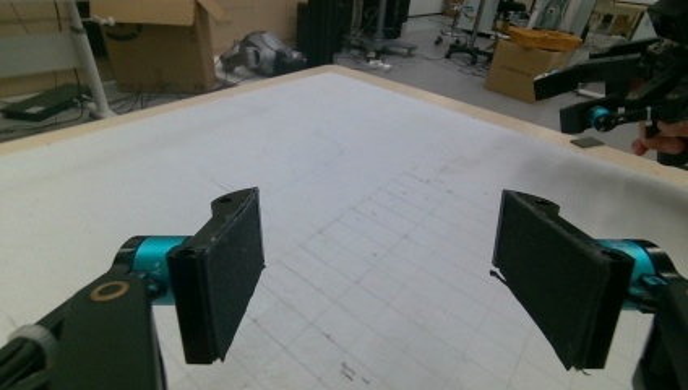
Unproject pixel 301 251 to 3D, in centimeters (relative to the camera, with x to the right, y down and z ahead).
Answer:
(-2.9, 3.8, 23.6)

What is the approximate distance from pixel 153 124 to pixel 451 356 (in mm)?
358

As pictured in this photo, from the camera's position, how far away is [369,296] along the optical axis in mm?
209

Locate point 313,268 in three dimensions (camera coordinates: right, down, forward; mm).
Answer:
(-19, 47, 224)

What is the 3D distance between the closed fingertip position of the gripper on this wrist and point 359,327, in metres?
0.101

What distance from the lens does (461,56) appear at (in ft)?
11.606

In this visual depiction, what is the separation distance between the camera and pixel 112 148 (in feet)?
1.063

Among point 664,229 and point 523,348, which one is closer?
point 523,348

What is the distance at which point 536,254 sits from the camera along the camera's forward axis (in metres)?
0.084

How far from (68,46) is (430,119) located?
5.868ft

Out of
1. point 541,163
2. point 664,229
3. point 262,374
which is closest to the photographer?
point 262,374

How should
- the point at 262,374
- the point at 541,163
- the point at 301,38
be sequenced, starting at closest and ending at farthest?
the point at 262,374 → the point at 541,163 → the point at 301,38

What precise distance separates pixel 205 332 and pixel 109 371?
0.074 ft

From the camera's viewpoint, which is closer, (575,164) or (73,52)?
(575,164)

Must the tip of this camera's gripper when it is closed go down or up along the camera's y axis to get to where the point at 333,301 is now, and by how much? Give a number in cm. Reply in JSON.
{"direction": "down", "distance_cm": 5.4}

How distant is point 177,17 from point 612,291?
2.250 m

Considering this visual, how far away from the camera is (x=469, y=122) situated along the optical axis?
0.450 metres

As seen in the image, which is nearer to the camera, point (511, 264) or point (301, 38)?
point (511, 264)

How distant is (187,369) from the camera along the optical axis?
16.5 cm

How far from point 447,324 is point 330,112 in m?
0.306

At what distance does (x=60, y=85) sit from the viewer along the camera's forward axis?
1.922 meters

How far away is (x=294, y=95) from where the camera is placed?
0.478 meters

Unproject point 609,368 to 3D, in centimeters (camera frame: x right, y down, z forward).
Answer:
(13.9, 9.1, 18.3)

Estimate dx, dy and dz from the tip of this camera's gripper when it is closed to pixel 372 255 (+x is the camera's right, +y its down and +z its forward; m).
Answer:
(0.009, 0.034, 0.124)

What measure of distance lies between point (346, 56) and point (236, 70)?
3.592 ft

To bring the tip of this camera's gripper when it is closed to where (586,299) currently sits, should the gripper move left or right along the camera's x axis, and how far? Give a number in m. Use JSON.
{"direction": "right", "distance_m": 0.037}

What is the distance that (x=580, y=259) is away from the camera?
0.069 m
